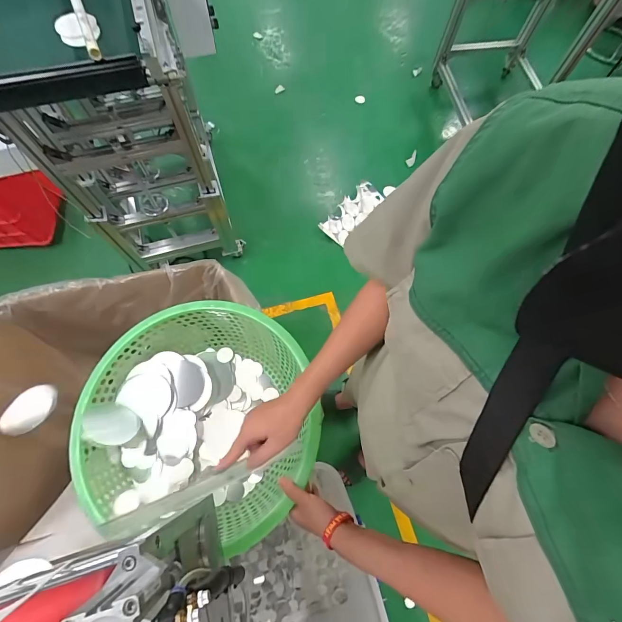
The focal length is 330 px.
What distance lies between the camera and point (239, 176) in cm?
171.1

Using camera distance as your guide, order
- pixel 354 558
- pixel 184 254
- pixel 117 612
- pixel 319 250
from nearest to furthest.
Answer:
pixel 117 612 < pixel 354 558 < pixel 184 254 < pixel 319 250

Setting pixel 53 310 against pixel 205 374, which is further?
pixel 53 310

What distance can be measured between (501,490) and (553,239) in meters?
0.173

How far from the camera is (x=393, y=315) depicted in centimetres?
31.1

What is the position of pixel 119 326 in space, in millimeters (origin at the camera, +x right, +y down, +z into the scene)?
(-573, 46, 990)

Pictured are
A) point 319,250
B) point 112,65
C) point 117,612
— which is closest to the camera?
point 117,612

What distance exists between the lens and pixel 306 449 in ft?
1.798

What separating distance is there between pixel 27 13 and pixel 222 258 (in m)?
0.940

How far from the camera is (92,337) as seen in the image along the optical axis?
983 millimetres

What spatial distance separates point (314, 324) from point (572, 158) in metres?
1.429

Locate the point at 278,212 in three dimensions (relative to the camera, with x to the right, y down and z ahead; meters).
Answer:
(-0.172, -0.528, 1.773)

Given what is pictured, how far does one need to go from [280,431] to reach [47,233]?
1677 millimetres

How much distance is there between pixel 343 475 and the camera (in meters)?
1.275

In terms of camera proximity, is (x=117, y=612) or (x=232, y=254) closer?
(x=117, y=612)

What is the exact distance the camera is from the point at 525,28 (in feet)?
5.983

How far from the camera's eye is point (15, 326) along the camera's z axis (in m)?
0.793

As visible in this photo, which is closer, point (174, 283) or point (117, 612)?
point (117, 612)

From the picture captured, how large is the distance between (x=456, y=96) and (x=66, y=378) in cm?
238.3

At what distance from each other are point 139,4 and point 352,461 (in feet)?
4.721

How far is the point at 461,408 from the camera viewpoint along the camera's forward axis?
0.265 m

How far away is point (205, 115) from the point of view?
5.795 feet

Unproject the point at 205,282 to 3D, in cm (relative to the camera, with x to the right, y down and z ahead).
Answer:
(-27.0, -7.3, 84.5)
